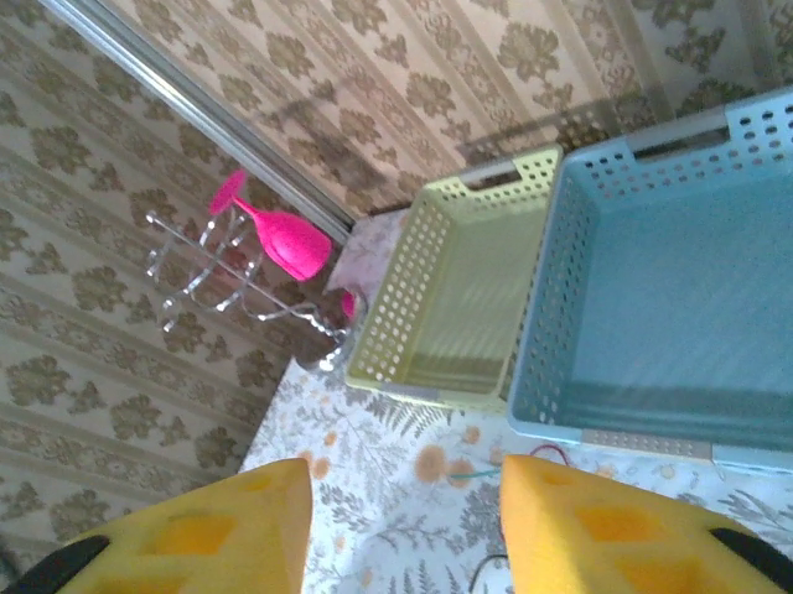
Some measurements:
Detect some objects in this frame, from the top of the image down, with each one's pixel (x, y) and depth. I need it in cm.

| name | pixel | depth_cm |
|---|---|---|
| pink wine glass | [296, 245] | 71.0 |
| blue plastic basket | [659, 317] | 42.7 |
| green plastic basket | [442, 324] | 60.3 |

